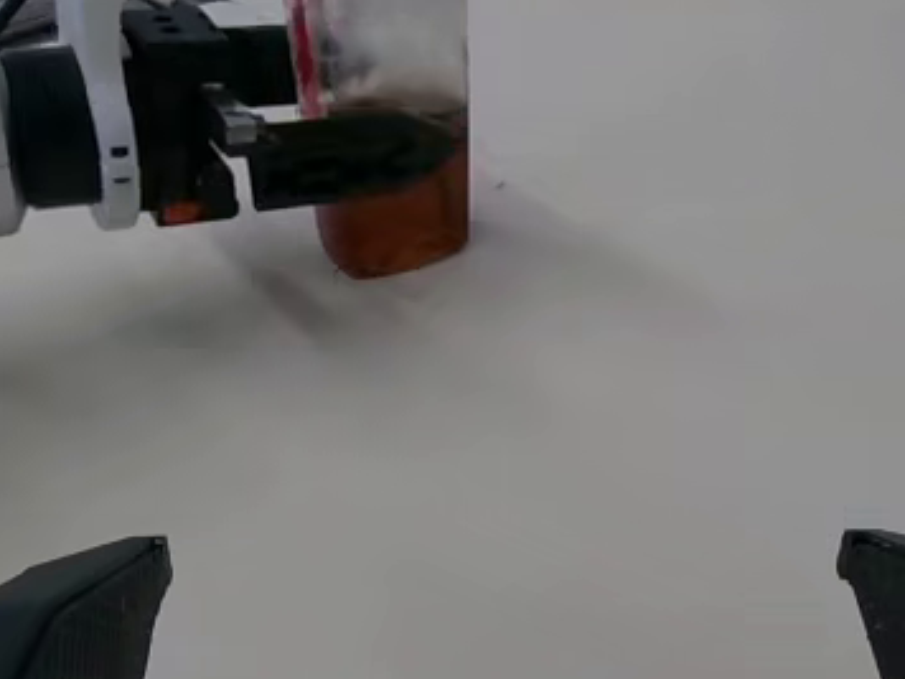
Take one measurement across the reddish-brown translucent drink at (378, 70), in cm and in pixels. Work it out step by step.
True span ≈ 5.9 cm
Endpoints: (298, 71), (466, 69)
Span in the image = √((466 - 298)² + (71 - 69)²) = 168 px
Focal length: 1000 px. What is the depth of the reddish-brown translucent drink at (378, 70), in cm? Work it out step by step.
Distance from the camera = focal length × true span / span in the image = 1000 × 5.9 / 168 = 35.1 cm
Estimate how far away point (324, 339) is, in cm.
37.5
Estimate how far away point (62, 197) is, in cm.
33.2
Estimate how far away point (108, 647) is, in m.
0.085
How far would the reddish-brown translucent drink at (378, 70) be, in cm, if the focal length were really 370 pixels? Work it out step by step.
Distance from the camera = focal length × true span / span in the image = 370 × 5.9 / 168 = 13.0 cm
